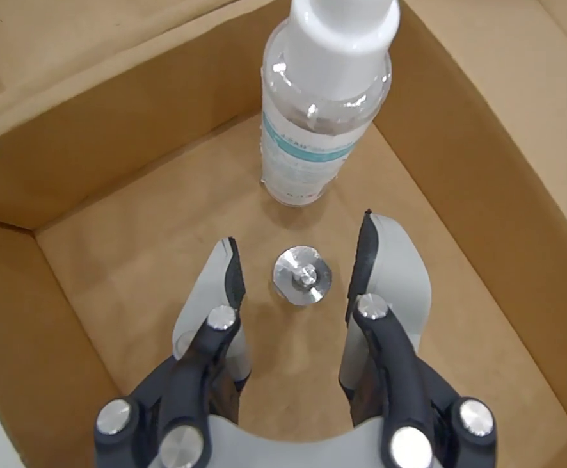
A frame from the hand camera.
Q: Distance of the bottle @ (324, 105) from the lens? (Unit: m)
A: 0.088 metres
Q: camera to the point at (487, 109) distance pls
(Unit: m)
A: 0.124 metres
Q: Locate the box and estimate the distance from the camera (m).
A: (557, 124), 0.144 metres
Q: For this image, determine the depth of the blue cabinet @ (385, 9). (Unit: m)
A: No blue cabinet in this image
